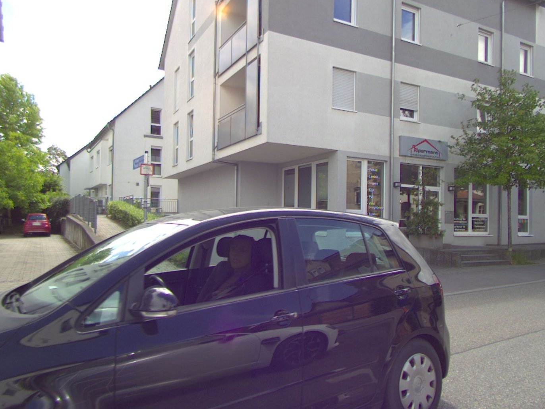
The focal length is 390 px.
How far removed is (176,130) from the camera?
20.8m

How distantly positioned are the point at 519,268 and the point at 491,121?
508 cm

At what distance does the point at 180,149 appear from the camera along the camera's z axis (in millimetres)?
19842

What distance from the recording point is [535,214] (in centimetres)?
1938

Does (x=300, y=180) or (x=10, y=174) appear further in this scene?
(x=10, y=174)

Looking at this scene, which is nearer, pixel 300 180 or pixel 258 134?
pixel 258 134

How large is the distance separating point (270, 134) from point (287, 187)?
5.18 metres

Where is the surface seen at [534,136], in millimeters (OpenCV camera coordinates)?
(8429, -2104, 13527)

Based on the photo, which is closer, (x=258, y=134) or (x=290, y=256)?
(x=290, y=256)

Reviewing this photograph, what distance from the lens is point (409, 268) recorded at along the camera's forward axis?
120 inches

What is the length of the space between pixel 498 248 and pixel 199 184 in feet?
43.2

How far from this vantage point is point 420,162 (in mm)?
15747

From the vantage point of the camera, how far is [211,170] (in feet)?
61.0

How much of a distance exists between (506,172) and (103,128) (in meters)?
26.2

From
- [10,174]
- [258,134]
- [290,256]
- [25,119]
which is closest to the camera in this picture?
[290,256]

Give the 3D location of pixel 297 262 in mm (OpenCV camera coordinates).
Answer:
(192, 442, 3105)

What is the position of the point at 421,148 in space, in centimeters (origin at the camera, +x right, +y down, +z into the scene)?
(561, -204, 1550)

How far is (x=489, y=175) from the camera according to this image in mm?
14670

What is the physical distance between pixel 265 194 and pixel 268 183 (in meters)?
0.49

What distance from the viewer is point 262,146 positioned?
43.5 feet

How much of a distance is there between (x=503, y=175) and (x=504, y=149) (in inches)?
38.0

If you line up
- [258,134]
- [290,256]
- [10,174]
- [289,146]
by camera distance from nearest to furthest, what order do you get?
[290,256] < [258,134] < [289,146] < [10,174]

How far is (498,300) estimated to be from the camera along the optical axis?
25.7 feet
